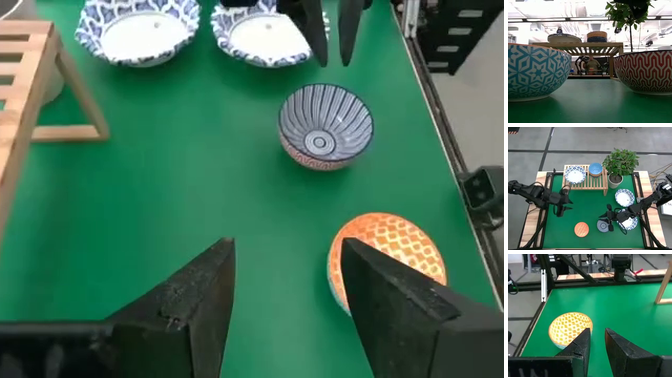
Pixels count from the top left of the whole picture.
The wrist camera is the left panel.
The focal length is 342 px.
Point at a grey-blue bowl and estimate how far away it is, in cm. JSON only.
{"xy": [326, 126], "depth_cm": 46.9}
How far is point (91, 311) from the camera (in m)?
0.360
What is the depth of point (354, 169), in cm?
45.5
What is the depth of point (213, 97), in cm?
50.0
